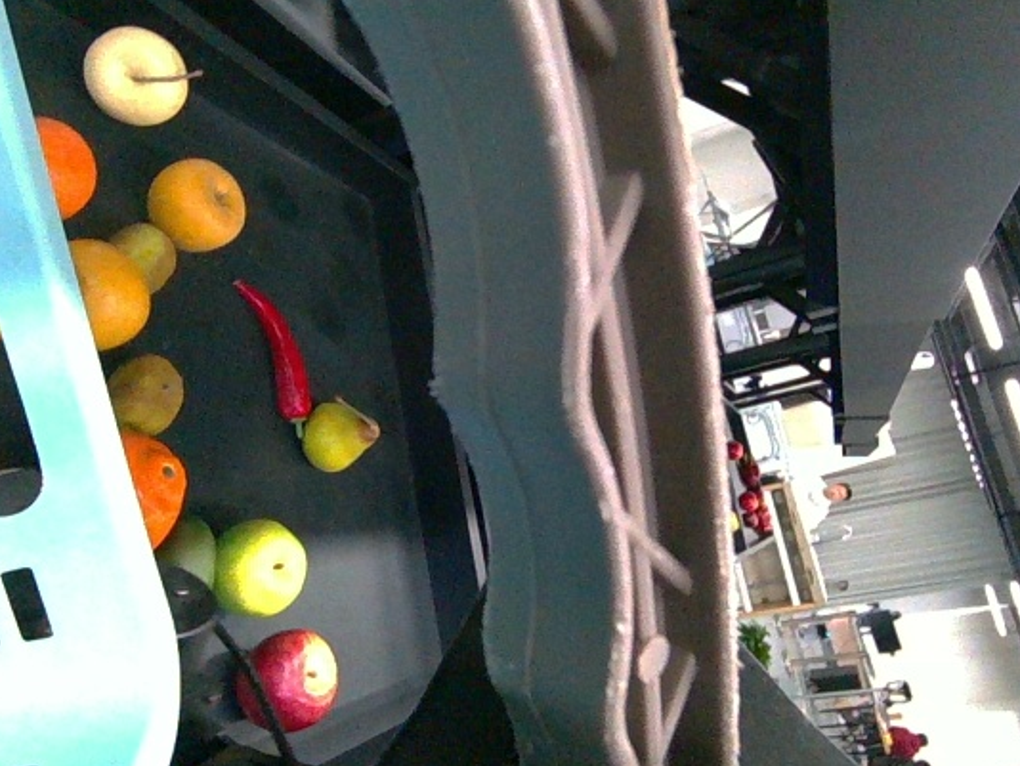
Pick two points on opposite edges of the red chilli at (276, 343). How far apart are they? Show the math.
True span ≈ 14.2 cm
Edges: (257, 287), (303, 418)
Apparent span = √((303 - 257)² + (418 - 287)²) = 139 px
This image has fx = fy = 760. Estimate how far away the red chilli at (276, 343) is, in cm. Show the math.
Distance from the camera = focal length · true span / apparent span = 760 · 14.2 / 139 = 77.6 cm
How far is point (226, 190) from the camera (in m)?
0.674
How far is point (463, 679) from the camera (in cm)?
7.3
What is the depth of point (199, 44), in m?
0.710
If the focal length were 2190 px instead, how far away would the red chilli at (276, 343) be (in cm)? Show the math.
Distance from the camera = focal length · true span / apparent span = 2190 · 14.2 / 139 = 223.7 cm
